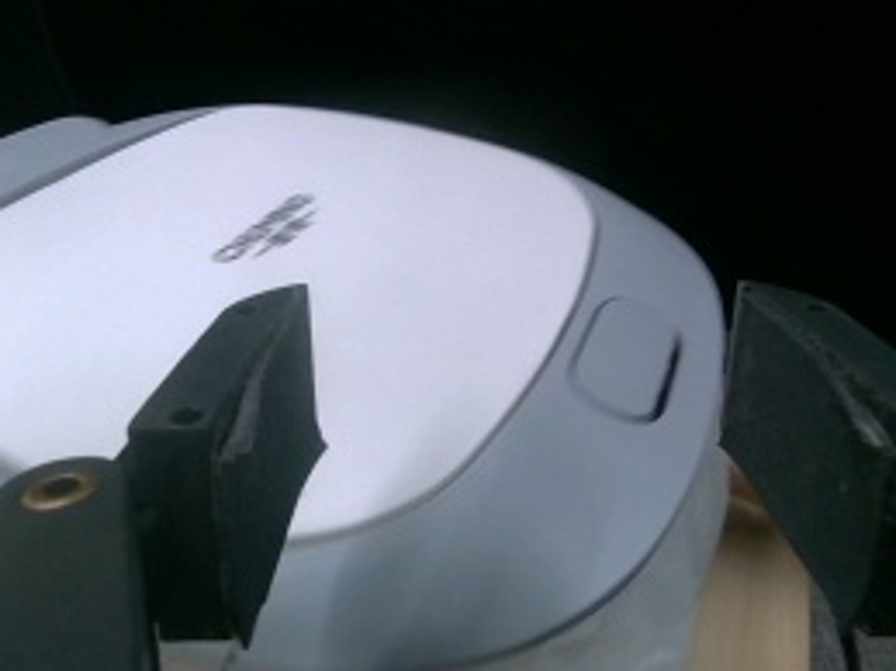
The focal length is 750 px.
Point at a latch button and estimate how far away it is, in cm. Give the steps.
Position in the image: (627, 357)
Edge pixels: (583, 343), (671, 373)
Size in pixels = √((671 − 583)² + (373 − 343)²) = 93 px
True size ≈ 2.1 cm
Depth = focal length × true size / size in pixels = 750 × 2.1 / 93 = 16.9 cm
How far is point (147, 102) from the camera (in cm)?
152.3
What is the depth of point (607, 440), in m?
0.156
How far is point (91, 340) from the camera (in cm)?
16.5
